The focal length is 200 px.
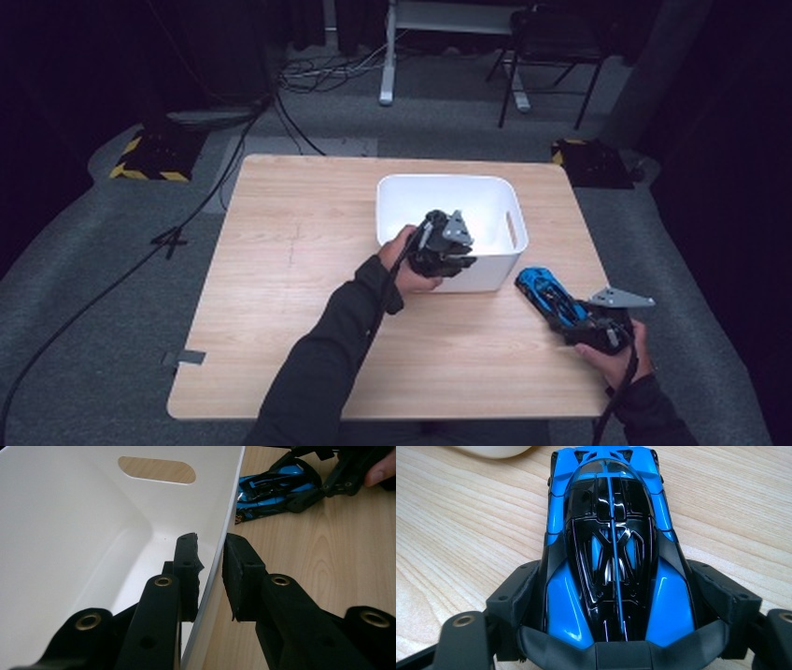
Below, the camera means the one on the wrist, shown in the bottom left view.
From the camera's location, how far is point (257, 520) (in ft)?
0.911

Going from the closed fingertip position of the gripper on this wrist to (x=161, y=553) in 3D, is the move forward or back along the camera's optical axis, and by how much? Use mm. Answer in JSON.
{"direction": "forward", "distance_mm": 149}

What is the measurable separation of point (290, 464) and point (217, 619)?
241 mm

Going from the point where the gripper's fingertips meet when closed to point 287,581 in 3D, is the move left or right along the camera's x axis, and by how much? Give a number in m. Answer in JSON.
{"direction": "right", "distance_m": 0.029}

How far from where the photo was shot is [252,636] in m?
0.205

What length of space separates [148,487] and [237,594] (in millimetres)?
185

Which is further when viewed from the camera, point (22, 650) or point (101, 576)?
point (101, 576)

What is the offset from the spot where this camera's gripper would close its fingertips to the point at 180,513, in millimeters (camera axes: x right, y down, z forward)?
(-26, -49, 136)

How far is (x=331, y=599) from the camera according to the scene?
0.712 ft

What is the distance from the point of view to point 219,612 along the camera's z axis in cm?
21.9

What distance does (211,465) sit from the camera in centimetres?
18.7

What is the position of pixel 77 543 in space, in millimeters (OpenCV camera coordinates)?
(-138, -17, 230)

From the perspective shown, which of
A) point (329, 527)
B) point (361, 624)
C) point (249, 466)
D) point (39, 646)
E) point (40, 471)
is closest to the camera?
point (361, 624)

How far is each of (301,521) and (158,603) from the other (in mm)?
262

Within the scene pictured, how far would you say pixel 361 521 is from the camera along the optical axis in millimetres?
262

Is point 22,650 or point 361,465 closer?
point 22,650

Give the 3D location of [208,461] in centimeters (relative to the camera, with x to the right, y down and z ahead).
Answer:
(1.0, -8.9, 18.5)

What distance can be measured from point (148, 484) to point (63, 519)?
0.315ft

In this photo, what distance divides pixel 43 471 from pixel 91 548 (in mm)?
96

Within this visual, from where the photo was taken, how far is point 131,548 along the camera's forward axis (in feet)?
0.872

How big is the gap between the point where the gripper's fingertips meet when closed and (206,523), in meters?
0.138

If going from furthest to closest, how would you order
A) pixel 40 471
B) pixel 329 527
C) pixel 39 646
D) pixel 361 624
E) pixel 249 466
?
pixel 249 466 > pixel 329 527 > pixel 39 646 > pixel 40 471 > pixel 361 624

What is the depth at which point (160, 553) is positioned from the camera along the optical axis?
0.257m

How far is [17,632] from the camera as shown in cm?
18.6

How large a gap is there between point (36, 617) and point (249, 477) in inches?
11.91

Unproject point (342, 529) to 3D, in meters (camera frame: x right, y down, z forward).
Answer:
(0.185, -0.037, 0.259)

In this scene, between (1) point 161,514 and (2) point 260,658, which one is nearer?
(2) point 260,658
